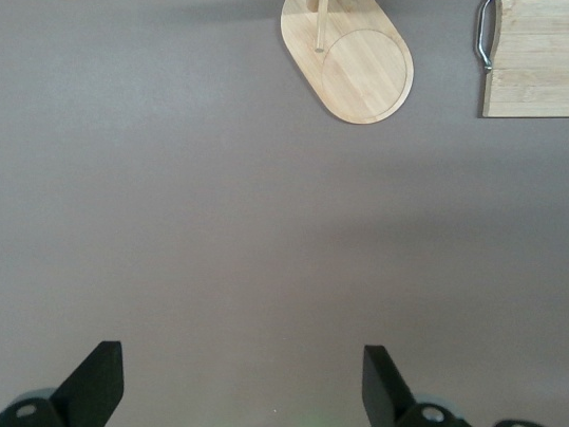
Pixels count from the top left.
In three-dimensional space, how far apart are the point at column 555, row 42 and the point at column 101, row 295?
Approximately 76.3 cm.

Estimate how far from the lens the point at column 406, row 209 is.
Approximately 63.0 cm.

Range to the point at column 101, row 295?
Approximately 64.6 cm.

Less than 40 cm from the camera: is that where the point at column 287, row 192 is? Answer yes or no.
No.

How far back from the lens is the point at column 272, row 199?
Approximately 62.0 cm.

